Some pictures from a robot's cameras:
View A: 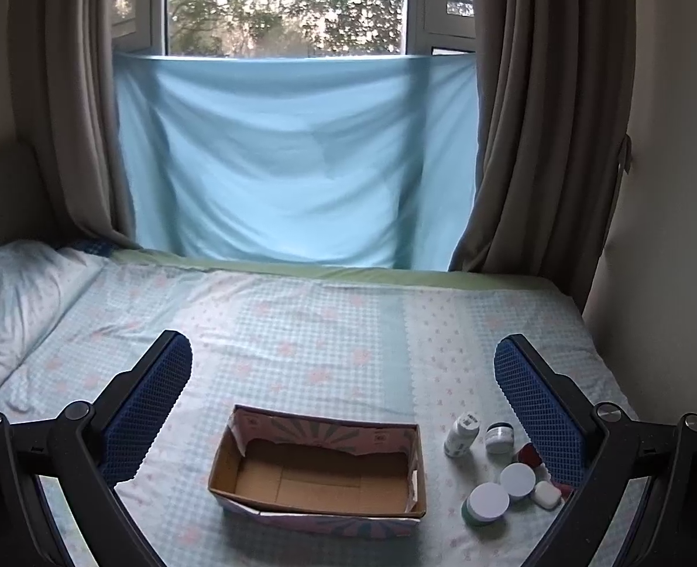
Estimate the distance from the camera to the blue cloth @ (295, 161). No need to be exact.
Roughly 1.13 m

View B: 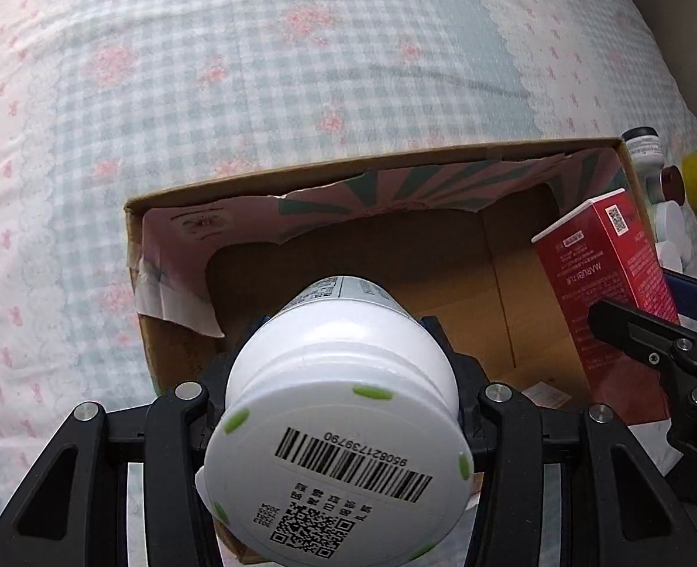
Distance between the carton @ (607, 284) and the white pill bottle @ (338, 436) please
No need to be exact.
Roughly 0.13 m

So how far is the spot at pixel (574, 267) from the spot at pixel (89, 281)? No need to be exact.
Roughly 0.29 m

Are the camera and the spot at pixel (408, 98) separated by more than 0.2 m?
Yes

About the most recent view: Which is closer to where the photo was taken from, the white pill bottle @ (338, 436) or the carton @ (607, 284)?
The white pill bottle

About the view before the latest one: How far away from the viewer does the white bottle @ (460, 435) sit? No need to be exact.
Roughly 0.56 m

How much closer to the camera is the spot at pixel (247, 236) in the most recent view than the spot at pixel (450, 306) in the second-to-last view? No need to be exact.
0.74 m

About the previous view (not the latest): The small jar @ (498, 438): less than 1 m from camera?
Yes

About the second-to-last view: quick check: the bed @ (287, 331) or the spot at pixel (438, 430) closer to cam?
The spot at pixel (438, 430)

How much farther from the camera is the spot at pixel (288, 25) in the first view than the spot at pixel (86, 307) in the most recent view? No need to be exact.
0.71 m

